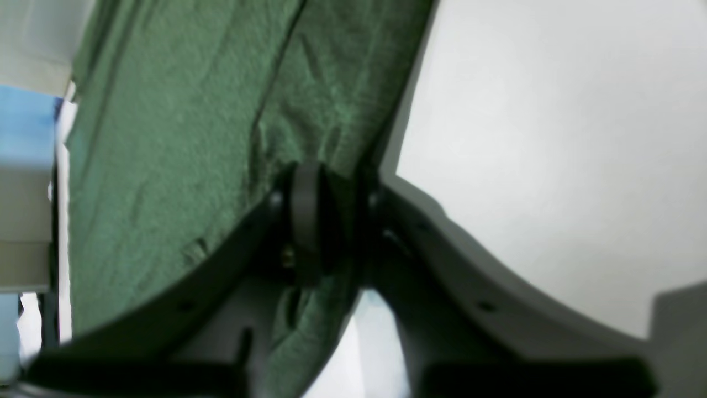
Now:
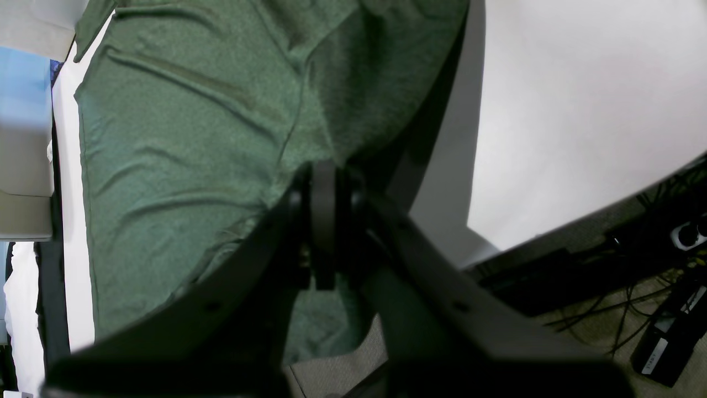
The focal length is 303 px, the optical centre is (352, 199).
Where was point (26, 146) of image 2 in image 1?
[26, 189]
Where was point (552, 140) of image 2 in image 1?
out of view
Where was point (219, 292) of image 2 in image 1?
on the gripper
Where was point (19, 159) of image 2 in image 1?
[19, 204]
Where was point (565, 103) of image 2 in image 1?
out of view
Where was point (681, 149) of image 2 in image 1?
out of view
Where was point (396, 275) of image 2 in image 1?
on the gripper
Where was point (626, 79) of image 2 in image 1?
out of view
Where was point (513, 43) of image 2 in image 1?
out of view
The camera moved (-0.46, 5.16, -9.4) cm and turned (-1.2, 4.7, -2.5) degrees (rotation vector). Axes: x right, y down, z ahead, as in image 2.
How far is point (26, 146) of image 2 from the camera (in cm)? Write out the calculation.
Same point in image 1: (26, 189)
Lens distortion: small
With the camera's turn undone = (26, 189) rotated by (1.2, -4.7, 2.5) degrees = (-33, 165)
Parallax in x = -33 - 26 = -59 px
Pixels from centre = -33 - 352 = -385 px
Depth = (focal length * move right - pixels from centre * move ahead) / parallax = (303 * (-0.46) - (-385) * (-9.4)) / (-59) = (-139.38 - 3619) / (-59) = -3758.38 / (-59) = 63.7 cm
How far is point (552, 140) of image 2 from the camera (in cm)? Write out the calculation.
Same point in image 1: out of view, so can't triangulate
Estimated depth ≈ 13.7 cm
